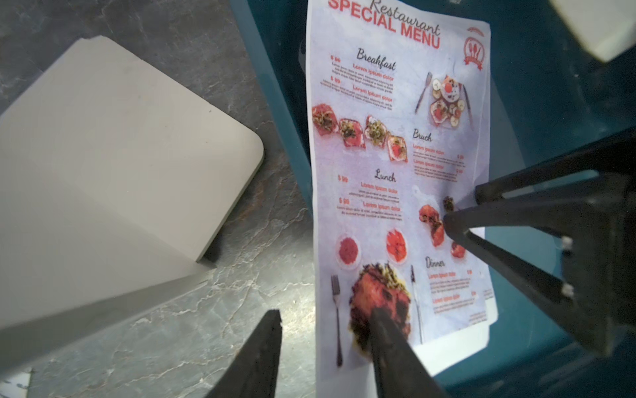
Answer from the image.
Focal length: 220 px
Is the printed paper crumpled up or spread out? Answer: It is spread out, with its printed side showing.
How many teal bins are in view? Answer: One.
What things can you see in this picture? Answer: A printed menu, a teal bin, white panels, black gripper fingers and a grey marbled surface.
What's the length of the vector from the spot at (319, 359) to the spot at (159, 363), in inches? Answer: Roughly 6.2 inches.
Pick the farther one: the spot at (476, 313) or the spot at (342, 220). Answer: The spot at (476, 313), it's more distant.
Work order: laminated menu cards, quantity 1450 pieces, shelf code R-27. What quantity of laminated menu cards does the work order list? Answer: The work order lists 1450 pieces.
